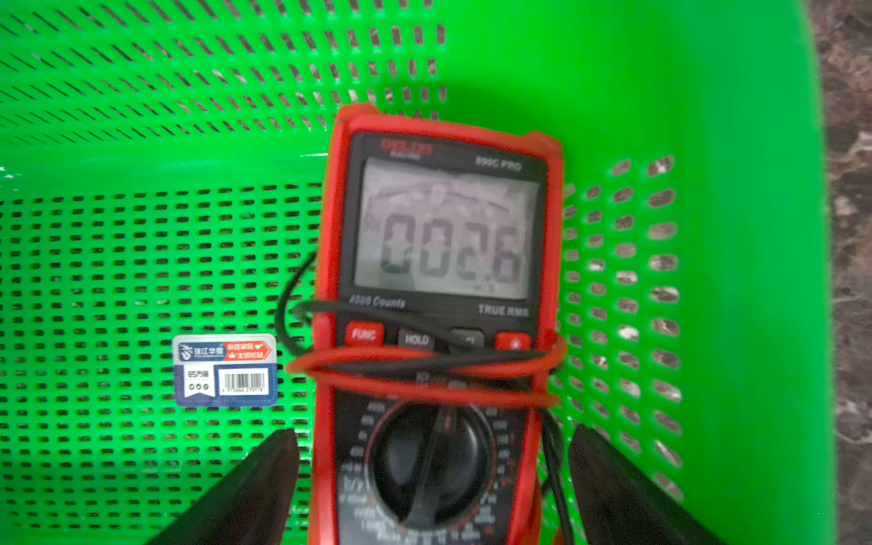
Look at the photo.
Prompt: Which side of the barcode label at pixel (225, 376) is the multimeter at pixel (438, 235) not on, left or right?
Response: Left.

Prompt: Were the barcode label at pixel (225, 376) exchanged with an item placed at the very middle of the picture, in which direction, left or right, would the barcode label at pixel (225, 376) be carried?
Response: Right.

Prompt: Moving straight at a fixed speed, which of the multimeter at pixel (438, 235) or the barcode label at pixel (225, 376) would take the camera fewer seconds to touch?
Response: The multimeter.

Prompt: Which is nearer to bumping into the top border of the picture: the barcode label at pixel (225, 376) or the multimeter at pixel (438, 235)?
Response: The multimeter.

